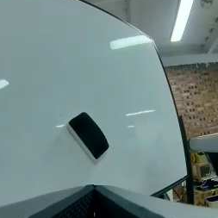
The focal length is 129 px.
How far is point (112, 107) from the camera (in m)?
0.411
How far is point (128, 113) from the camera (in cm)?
44.3
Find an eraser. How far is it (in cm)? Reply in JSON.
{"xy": [89, 135], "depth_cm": 30.2}
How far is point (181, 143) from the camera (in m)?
0.604
